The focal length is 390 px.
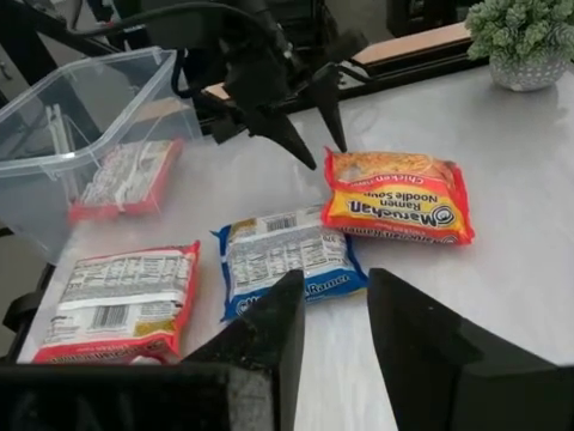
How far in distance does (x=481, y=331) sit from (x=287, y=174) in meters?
0.431

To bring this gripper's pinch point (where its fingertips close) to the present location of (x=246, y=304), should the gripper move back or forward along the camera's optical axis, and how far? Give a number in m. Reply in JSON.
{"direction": "forward", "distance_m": 0.228}

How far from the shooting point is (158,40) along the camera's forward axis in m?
0.312

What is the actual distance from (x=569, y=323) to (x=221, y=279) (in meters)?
0.298

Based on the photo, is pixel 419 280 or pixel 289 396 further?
pixel 419 280

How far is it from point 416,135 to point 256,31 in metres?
0.256

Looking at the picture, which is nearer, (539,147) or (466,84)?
(539,147)

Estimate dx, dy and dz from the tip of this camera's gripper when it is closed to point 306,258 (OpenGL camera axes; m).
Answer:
(0.004, -0.018, -0.233)

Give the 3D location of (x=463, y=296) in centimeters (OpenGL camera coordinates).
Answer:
(14.8, -6.8, -31.8)

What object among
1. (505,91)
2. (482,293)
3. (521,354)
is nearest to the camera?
(521,354)

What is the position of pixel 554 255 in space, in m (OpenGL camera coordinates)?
(0.231, -0.035, -0.326)

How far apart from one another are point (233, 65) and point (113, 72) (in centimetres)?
27.5

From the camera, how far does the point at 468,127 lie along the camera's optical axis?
0.480 metres

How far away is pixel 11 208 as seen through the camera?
0.379m

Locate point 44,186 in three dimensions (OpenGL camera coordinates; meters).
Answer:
(-0.217, 0.026, -0.350)

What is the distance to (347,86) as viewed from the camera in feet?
1.933

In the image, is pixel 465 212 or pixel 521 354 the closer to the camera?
pixel 521 354

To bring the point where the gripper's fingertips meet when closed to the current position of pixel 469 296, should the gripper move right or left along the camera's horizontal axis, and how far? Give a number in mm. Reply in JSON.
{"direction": "right", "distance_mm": 139}

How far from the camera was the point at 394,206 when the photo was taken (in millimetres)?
341

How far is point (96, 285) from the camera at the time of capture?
36.3cm

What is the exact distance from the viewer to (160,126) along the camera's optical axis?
428 mm

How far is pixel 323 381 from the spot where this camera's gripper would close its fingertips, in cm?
21.4

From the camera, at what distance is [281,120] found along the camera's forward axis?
40.8cm

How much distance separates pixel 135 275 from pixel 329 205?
0.635ft

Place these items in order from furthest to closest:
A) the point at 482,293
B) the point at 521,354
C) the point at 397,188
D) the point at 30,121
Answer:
the point at 30,121 > the point at 397,188 > the point at 482,293 > the point at 521,354

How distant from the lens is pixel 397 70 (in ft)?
1.962

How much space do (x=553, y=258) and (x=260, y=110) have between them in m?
0.297
